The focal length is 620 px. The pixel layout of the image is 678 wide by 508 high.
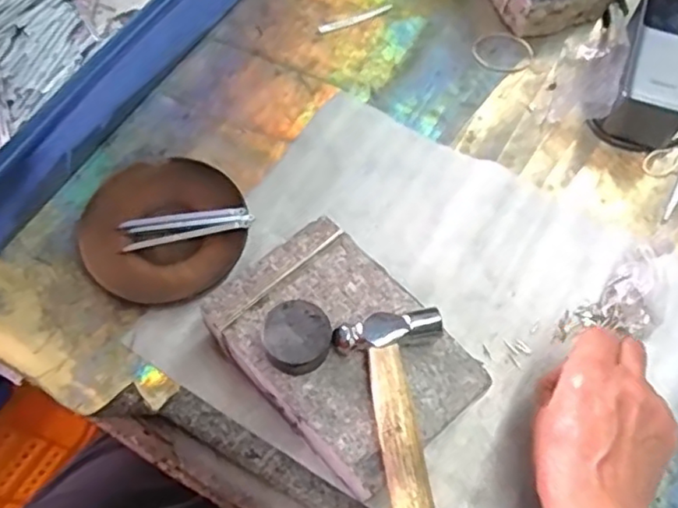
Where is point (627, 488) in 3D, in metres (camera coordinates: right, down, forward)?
(0.147, 0.119, 0.317)

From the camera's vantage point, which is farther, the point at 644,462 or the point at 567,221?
the point at 567,221

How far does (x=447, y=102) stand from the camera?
517 millimetres

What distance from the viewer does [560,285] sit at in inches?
17.85

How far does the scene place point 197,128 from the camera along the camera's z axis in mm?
509

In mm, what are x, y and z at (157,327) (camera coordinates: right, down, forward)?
(-125, 51, 428)

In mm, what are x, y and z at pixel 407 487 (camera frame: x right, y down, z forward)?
(35, 119, 319)

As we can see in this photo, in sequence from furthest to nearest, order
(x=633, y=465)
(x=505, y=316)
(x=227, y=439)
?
(x=505, y=316) → (x=227, y=439) → (x=633, y=465)

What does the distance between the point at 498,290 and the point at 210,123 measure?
264 millimetres

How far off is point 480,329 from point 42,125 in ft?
1.065

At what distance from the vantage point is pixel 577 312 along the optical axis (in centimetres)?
44.6

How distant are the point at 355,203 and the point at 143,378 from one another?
196 millimetres

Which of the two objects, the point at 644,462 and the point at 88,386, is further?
the point at 88,386

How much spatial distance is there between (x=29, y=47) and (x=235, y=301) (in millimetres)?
318

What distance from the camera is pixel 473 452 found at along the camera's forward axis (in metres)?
0.403

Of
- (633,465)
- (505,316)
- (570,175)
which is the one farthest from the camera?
(570,175)

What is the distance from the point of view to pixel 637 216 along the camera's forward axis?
480 mm

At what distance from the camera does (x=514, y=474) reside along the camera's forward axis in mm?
394

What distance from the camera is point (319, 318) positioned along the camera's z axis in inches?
13.72

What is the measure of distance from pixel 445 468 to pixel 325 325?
0.130 metres

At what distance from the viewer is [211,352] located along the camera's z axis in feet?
1.390

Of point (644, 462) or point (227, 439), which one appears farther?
point (227, 439)

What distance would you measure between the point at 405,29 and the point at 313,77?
99 millimetres
